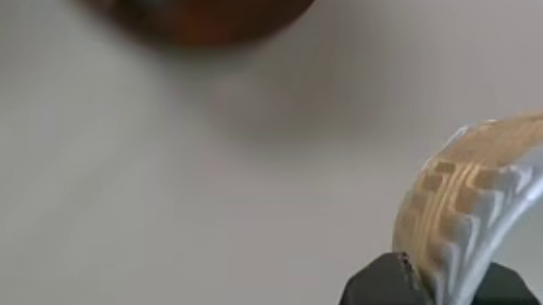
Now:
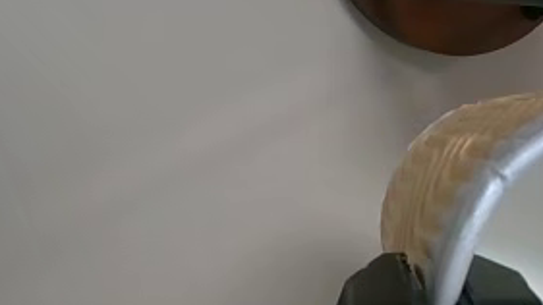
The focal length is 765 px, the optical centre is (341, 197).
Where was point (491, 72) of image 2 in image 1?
[296, 43]
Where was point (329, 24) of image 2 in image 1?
[106, 57]
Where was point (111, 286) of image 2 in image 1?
out of view
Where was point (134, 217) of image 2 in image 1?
out of view
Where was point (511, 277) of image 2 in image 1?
on the gripper
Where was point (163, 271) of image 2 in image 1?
out of view
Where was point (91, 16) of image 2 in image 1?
out of view
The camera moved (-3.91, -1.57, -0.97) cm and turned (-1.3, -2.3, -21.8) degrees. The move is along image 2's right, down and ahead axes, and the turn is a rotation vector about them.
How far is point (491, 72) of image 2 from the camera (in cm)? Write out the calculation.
Match in image 1: (296, 43)
Lens distortion: small
Corrected for the turn = (296, 43) rotated by (1.3, 2.3, 21.8) degrees = (390, 25)
Disparity in x = 390 - 491 = -101 px
Pixels from centre = 390 - 341 = 49 px
Depth = (focal length × move right - pixels from centre × move ahead) / disparity = (765 × (-3.91) - 49 × (-0.97)) / (-101) = (-2991.15 - (-47.53)) / (-101) = -2943.62 / (-101) = 29.1 cm
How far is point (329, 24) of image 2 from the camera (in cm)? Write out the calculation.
Match in image 1: (106, 57)
Lens distortion: small
Corrected for the turn = (106, 57) rotated by (1.3, 2.3, 21.8) degrees = (209, -31)
Disparity in x = 209 - 329 = -120 px
Pixels from centre = 209 - 341 = -132 px
Depth = (focal length × move right - pixels from centre × move ahead) / disparity = (765 × (-3.91) - (-132) × (-0.97)) / (-120) = (-2991.15 - 128.04) / (-120) = -3119.19 / (-120) = 26.0 cm
